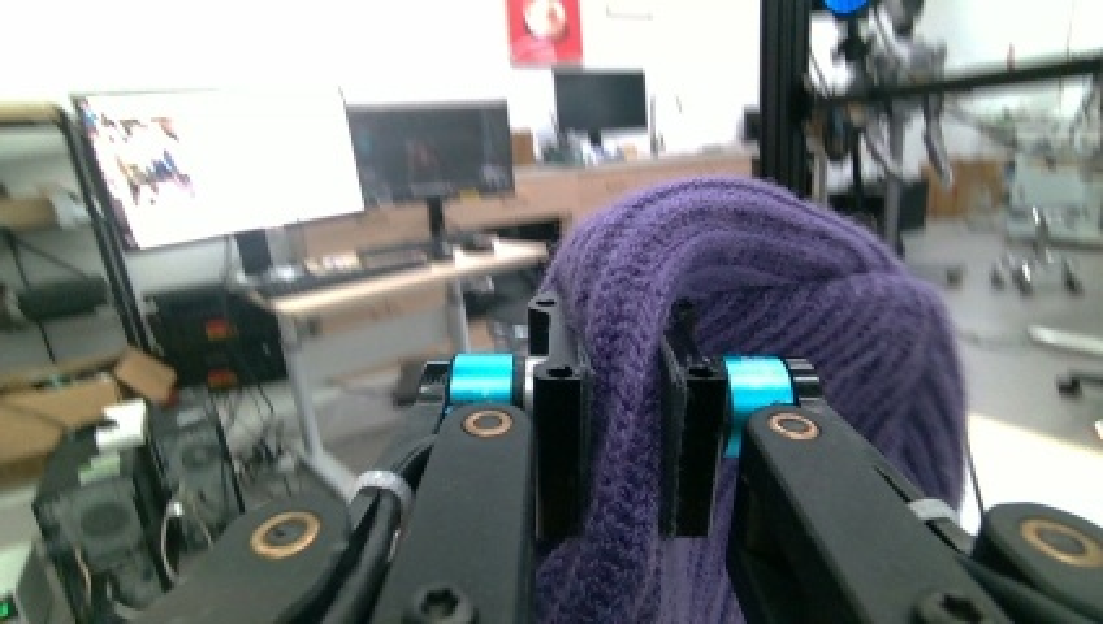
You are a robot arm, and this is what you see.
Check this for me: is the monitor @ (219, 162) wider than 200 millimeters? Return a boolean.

True

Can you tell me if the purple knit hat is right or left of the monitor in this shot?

Right

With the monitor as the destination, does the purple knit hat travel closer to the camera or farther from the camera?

Farther

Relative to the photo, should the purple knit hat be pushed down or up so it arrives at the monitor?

Up

